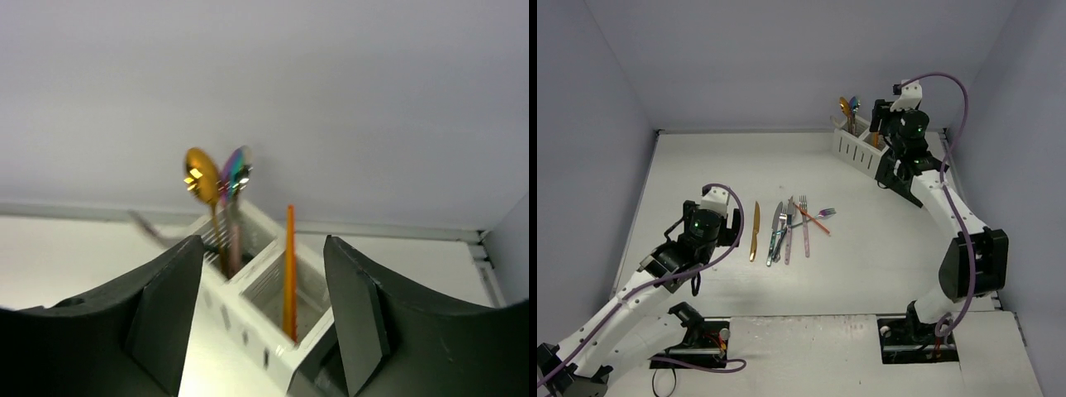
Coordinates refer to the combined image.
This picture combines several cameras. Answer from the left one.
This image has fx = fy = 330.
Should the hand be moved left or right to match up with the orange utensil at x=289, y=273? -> Right
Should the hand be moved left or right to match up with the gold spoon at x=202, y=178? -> Left
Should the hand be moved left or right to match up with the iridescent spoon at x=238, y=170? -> Left
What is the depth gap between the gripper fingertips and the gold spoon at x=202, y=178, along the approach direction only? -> 17.5 cm
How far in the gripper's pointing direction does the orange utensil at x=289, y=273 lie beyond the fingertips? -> 8.6 cm
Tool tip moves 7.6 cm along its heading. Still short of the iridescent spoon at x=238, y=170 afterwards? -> Yes
